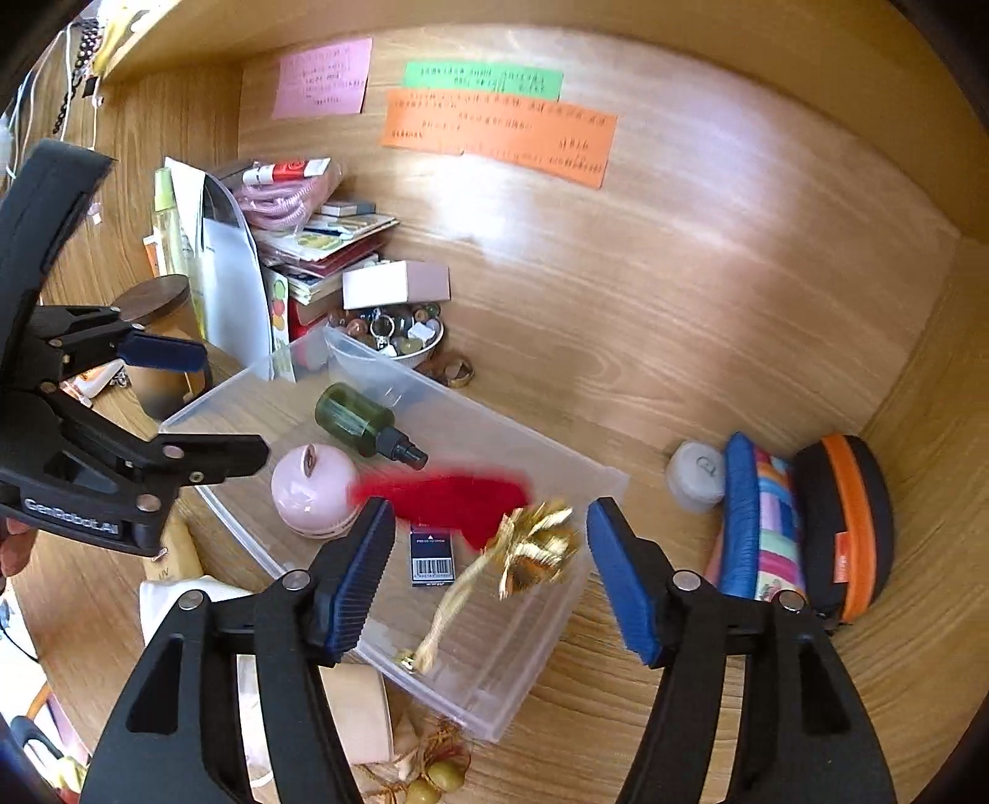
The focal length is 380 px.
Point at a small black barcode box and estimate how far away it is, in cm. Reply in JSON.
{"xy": [432, 551], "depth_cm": 22.7}
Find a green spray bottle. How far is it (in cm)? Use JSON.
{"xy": [355, 417], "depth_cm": 26.7}
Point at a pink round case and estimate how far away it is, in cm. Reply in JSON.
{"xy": [311, 491], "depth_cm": 21.1}
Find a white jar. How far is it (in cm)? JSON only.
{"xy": [695, 473], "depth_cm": 29.7}
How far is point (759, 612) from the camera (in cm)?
6.2
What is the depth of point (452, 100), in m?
0.240
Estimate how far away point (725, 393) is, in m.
0.290
